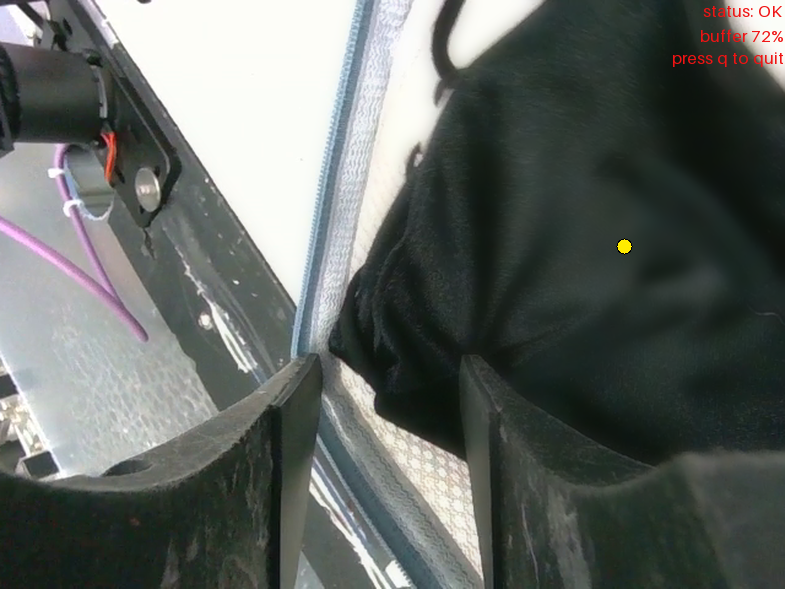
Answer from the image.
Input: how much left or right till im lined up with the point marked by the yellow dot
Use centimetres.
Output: 6.5 centimeters to the right, roughly.
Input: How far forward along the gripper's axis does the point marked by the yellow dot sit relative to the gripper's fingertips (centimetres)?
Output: Around 2.2 centimeters forward.
